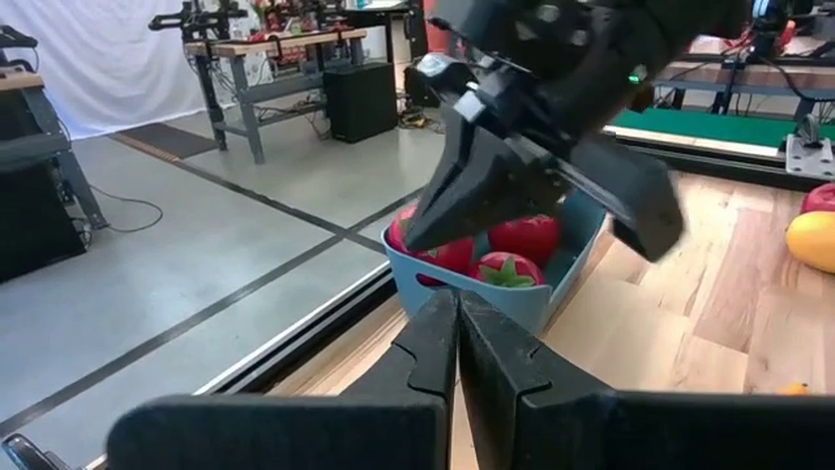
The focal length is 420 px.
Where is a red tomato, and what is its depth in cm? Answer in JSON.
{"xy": [505, 269], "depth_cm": 31.5}
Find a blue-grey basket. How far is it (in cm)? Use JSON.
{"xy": [529, 304], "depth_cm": 28.3}
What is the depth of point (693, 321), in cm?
35.5
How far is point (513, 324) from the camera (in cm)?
8.3
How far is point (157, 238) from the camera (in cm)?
245.9
